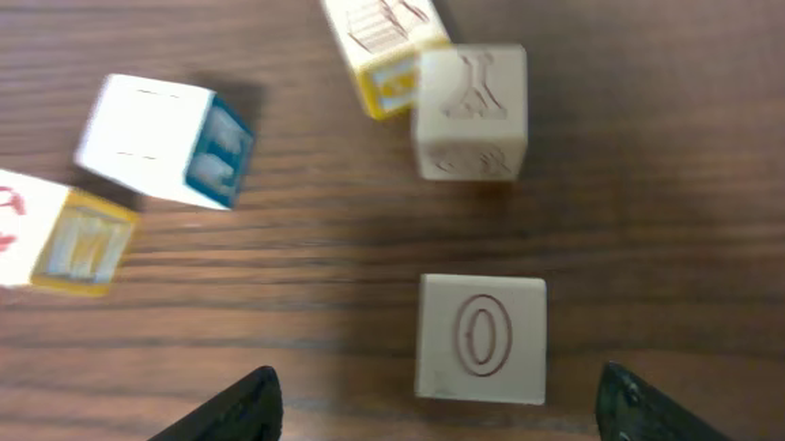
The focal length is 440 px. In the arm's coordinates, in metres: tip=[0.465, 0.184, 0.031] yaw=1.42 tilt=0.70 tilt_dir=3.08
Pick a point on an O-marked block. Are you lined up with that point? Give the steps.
O-marked block: at (479, 338)
Where the gripper would land if it went straight down: (433, 401)
Error right in the image ~ 0.011 m
Error up in the image ~ 0.015 m
Image right, in the arm's axes = (cos(yaw), sin(yaw)) = (cos(1.42), sin(1.42)) = (0.150, 0.989)
Image up, in the arm's axes = (-sin(yaw), cos(yaw)) = (-0.989, 0.150)
Move = error right * image right + error up * image up = 0.011 * (0.150, 0.989) + 0.015 * (-0.989, 0.150) = (-0.013, 0.013) m
Target = tip + move = (0.465, 0.184) + (-0.013, 0.013) = (0.452, 0.197) m
Distance to move = sqrt((-0.013)**2 + 0.013**2) = 0.018 m
Lined up (within 0.02 m)? 0.018 < 0.02, so yes
